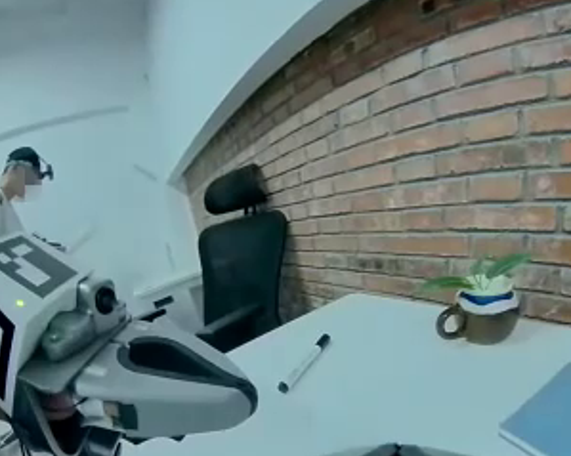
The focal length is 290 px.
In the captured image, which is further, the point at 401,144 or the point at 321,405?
the point at 401,144

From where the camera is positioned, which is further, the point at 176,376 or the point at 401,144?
the point at 401,144

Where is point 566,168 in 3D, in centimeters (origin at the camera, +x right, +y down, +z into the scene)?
(43.5, -13.3, 33.6)

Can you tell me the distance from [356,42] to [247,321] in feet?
2.695

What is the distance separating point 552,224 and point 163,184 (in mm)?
2586

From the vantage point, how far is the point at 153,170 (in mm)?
2442

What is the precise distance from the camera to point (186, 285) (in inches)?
74.12

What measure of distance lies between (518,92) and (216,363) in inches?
23.24

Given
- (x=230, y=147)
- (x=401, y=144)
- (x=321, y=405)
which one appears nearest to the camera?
(x=321, y=405)

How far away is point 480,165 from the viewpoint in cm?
48.1

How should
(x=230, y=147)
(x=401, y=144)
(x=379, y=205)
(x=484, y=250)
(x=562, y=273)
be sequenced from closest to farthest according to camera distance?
1. (x=562, y=273)
2. (x=484, y=250)
3. (x=401, y=144)
4. (x=379, y=205)
5. (x=230, y=147)

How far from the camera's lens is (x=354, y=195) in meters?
0.820

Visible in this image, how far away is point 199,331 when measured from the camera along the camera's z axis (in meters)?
0.790

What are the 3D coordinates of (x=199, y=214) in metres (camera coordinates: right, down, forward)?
(-0.657, -0.111, 2.400)

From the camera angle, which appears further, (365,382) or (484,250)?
(484,250)

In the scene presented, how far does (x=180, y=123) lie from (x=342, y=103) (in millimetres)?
1288

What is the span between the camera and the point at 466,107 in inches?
19.35

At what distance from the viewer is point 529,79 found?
1.234ft

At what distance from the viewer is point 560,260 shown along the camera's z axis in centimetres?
35.0

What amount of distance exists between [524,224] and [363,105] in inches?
19.57

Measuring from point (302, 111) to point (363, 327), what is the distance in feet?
2.429

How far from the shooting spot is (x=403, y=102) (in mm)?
626

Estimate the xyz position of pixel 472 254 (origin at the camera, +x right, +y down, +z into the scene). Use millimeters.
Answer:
(379, 40, 515)
